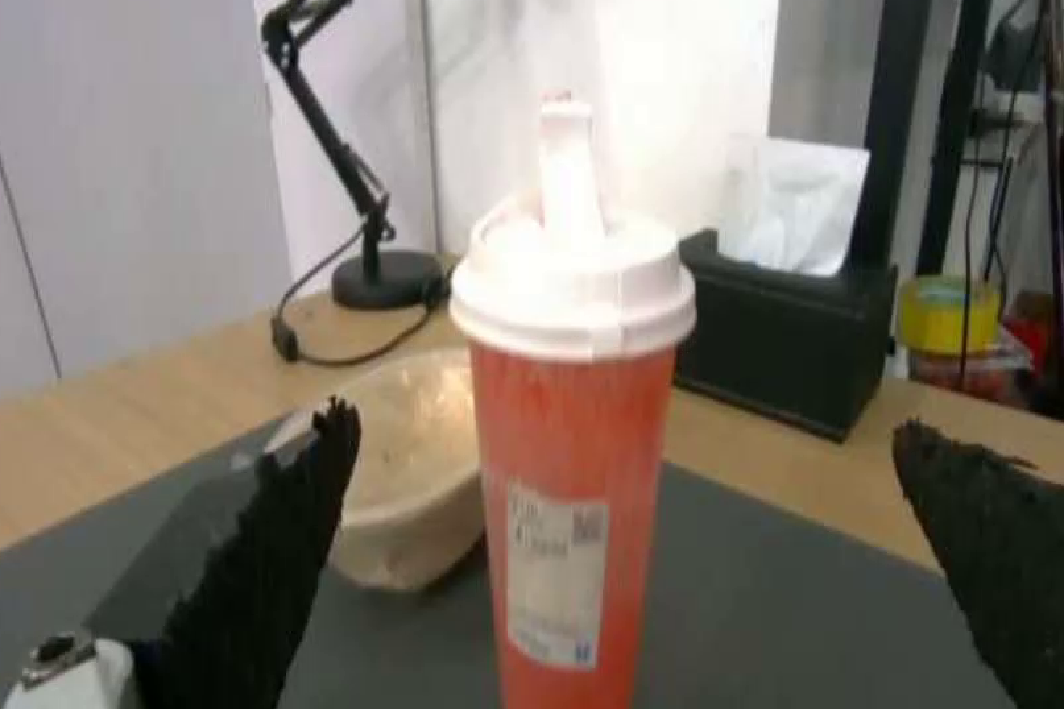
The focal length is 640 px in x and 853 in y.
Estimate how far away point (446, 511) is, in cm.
36.7
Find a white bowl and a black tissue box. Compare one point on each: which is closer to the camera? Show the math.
White bowl: pixel (384, 521), depth: about 33.0 cm
Black tissue box: pixel (789, 347), depth: about 55.6 cm
Compare the depths: 33.0 < 55.6
Answer: white bowl
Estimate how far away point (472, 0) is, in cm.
88.5
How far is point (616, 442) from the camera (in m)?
0.217
